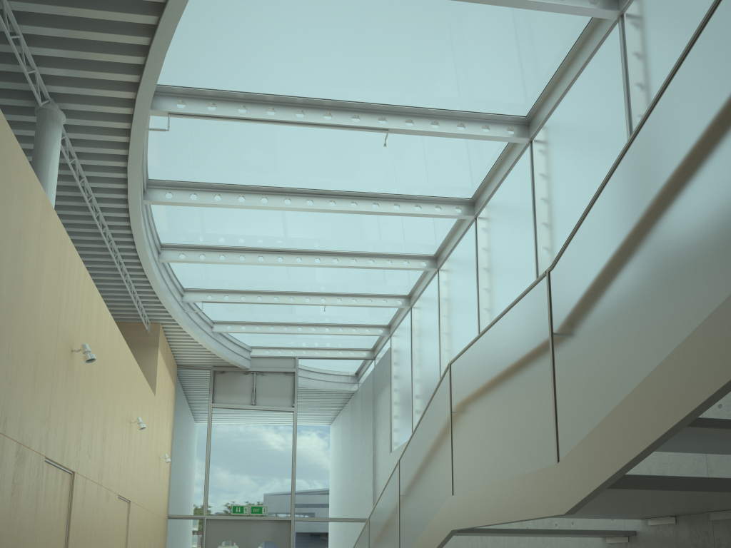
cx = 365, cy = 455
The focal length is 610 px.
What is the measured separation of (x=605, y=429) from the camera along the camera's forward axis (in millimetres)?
2518

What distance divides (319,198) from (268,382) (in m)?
6.91

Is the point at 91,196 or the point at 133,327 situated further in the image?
the point at 133,327

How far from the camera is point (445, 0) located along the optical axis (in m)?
5.28

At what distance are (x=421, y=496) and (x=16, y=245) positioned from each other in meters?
3.61

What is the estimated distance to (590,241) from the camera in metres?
2.71

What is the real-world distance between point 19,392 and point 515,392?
3.60m

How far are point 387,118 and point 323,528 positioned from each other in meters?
9.44

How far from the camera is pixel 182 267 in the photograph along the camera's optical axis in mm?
10154

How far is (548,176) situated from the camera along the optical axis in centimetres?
649

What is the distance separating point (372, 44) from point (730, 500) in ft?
16.9

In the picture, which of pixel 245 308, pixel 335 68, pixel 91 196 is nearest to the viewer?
pixel 335 68

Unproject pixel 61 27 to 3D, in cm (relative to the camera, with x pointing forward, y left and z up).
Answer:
(475, 238, 335)

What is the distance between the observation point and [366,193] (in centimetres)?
821

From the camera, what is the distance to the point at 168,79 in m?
5.98

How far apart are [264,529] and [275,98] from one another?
9557 mm

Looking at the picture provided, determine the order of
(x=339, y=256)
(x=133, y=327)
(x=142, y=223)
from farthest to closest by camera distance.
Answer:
(x=133, y=327)
(x=339, y=256)
(x=142, y=223)

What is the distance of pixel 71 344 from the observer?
5.79 meters

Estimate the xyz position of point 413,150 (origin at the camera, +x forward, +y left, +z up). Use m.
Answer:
(7.35, -0.58, 3.69)

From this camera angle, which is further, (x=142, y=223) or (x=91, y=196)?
(x=142, y=223)

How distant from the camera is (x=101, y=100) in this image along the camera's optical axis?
561 cm

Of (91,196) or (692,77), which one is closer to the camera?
(692,77)

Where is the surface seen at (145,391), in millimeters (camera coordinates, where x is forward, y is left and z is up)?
(10037, 3633, 1061)
